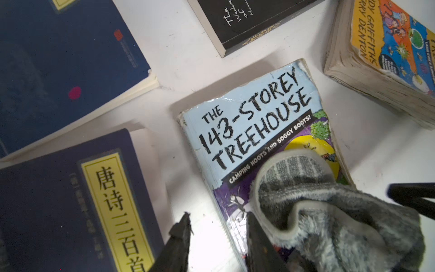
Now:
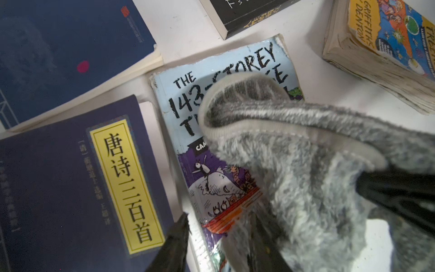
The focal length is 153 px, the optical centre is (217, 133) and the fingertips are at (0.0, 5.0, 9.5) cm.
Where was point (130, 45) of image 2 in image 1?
[123, 70]
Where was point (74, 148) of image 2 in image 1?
[65, 181]
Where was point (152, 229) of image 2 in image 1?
[146, 263]
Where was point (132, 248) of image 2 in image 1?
out of view
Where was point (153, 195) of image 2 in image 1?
[146, 230]
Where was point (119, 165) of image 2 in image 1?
[111, 199]
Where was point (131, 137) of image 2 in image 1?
[123, 171]
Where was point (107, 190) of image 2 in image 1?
[100, 224]
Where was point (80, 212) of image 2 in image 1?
[71, 246]
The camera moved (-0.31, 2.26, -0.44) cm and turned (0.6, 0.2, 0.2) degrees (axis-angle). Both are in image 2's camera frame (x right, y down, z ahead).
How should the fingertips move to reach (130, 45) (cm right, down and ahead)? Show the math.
In image 1: (123, 70)
Lens distortion: small
With the camera's turn undone = (123, 70) rotated by (-0.6, -0.2, -0.2) degrees = (122, 72)
Shift in y = 72 − 45 = 27 px
Pixels from centre = 72 − 133 = -61 px
Depth = (focal length × move down − pixels from centre × move ahead) ÷ shift = (153 × 2.26 − (-61) × (-0.44)) ÷ 27 = (345.78 − 26.84) ÷ 27 = 318.94 ÷ 27 = 11.8 cm
Right of the camera ≈ -6.7 cm
Down from the camera ≈ -6.4 cm
Offset = (right, down, depth) − fingertips = (-6.7, -6.4, 11.8) − (0.0, 5.0, 9.5) = (-6.7, -11.4, 2.3) cm
Between the fingers? no
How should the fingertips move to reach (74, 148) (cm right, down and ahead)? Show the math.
In image 1: (65, 181)
Lens distortion: small
With the camera's turn undone = (65, 181) rotated by (-0.6, -0.2, -0.2) degrees = (64, 183)
Shift in y = 183 − 148 = 35 px
Pixels from centre = 183 − 133 = 50 px
Depth = (focal length × move down − pixels from centre × move ahead) ÷ shift = (153 × 2.26 − 50 × (-0.44)) ÷ 35 = (345.78 − (-22)) ÷ 35 = 367.78 ÷ 35 = 10.5 cm
Right of the camera = (x − centre x) × depth ÷ focal length = (74 − 217) × 10.5 ÷ 153 = -9.8 cm
Down from the camera = (y − centre y) × depth ÷ focal length = (148 − 133) × 10.5 ÷ 153 = 1.0 cm
Offset = (right, down, depth) − fingertips = (-9.8, 1.0, 10.5) − (0.0, 5.0, 9.5) = (-9.8, -4.0, 1.0) cm
Between the fingers? no
